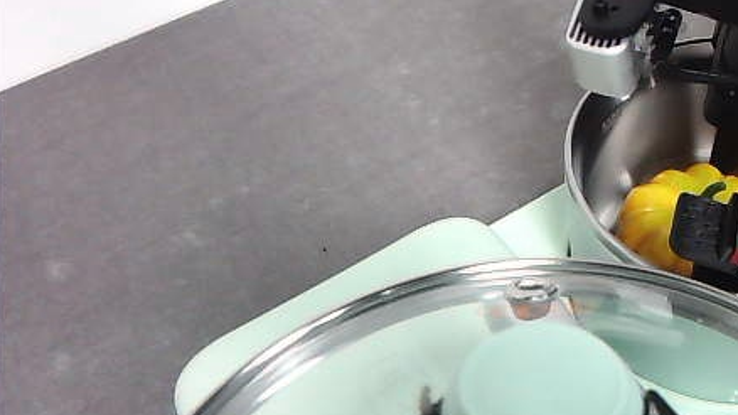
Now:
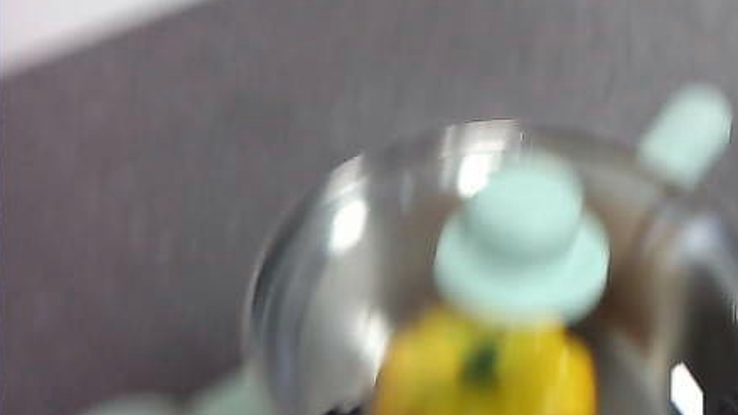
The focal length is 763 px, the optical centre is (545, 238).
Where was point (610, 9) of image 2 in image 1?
out of view
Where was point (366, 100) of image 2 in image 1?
hidden
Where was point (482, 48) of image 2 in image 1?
out of view
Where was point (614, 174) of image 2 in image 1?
out of view
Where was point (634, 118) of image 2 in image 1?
out of view
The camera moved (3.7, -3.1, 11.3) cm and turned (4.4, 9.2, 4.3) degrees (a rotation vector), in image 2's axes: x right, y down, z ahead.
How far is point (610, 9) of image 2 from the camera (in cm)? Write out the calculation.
In image 1: out of view, so can't triangulate
Depth ≈ 60.5 cm
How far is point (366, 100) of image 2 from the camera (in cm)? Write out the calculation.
In image 1: hidden, so can't triangulate
Depth ≈ 51.5 cm
